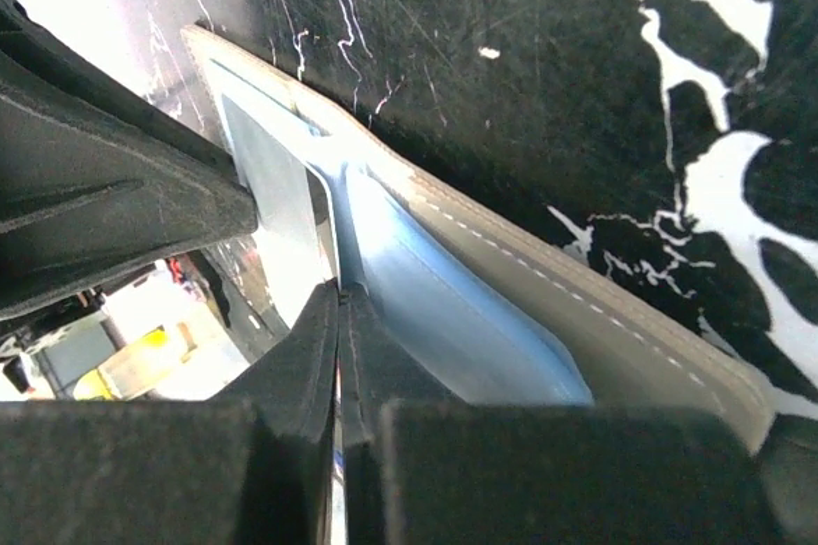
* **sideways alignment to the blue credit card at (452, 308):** right 2 centimeters
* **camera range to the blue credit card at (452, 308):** 11 centimeters
